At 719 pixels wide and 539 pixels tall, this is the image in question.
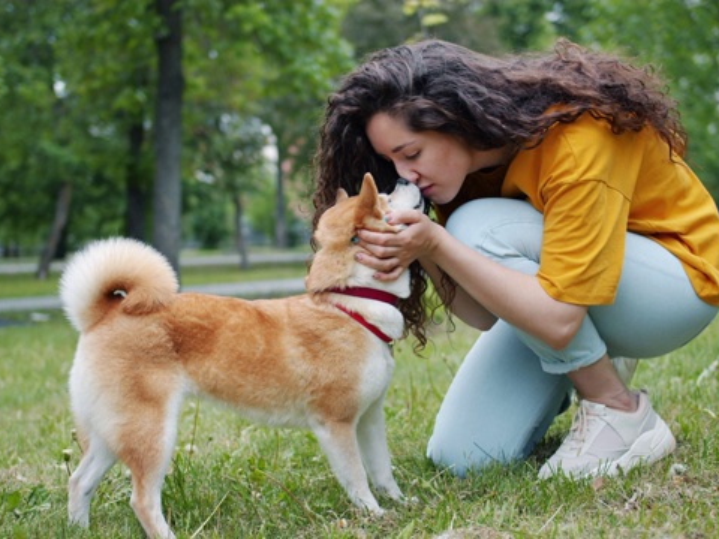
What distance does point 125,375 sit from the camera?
2422mm

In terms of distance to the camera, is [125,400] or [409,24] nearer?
[125,400]

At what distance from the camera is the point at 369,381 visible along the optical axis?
2.61 meters

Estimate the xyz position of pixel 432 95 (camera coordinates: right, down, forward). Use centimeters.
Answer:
(24, -58, 265)

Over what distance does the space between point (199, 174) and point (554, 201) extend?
62.7ft

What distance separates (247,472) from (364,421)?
59cm

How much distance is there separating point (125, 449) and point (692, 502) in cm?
170

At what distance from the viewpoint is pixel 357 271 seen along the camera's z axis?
2.70 meters

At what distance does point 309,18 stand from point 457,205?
811 cm

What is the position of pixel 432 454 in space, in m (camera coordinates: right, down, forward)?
(0.29, 0.73, 3.16)

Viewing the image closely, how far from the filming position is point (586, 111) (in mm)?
2613

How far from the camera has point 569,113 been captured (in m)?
2.59

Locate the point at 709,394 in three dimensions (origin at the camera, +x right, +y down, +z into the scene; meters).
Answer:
(1.60, 0.57, 3.68)

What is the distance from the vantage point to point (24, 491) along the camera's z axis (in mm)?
2949

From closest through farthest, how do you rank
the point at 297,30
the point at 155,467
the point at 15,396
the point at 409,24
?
the point at 155,467, the point at 15,396, the point at 297,30, the point at 409,24

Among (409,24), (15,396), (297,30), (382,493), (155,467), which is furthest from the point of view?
(409,24)

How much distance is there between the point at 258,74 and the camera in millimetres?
15023

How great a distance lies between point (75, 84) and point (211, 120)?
19.9ft

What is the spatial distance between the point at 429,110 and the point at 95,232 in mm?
30371

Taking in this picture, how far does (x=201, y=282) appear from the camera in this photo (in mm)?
16256

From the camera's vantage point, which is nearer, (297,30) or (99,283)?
(99,283)

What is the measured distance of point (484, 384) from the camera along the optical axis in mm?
3194

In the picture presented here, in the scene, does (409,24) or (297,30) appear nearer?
(297,30)
